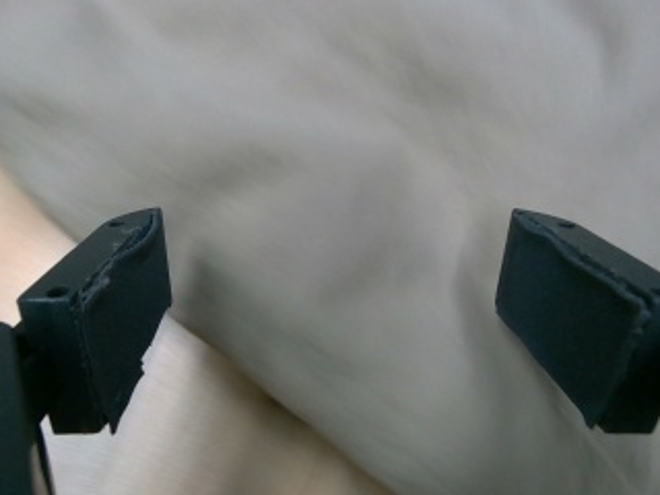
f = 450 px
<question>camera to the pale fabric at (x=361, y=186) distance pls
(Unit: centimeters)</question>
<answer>14.1 cm.</answer>
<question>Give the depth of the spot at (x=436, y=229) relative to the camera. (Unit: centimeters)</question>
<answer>14.4 cm or so.</answer>
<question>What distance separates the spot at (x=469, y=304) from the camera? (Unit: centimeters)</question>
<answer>The camera is 13.7 cm from the spot at (x=469, y=304).</answer>
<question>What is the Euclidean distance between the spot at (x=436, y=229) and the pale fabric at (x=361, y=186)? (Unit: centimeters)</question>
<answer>Best guess: 2.7 cm.</answer>
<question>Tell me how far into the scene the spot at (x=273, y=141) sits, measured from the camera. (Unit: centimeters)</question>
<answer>14.0 cm or so.</answer>
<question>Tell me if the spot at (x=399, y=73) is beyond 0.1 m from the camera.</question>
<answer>Yes.</answer>
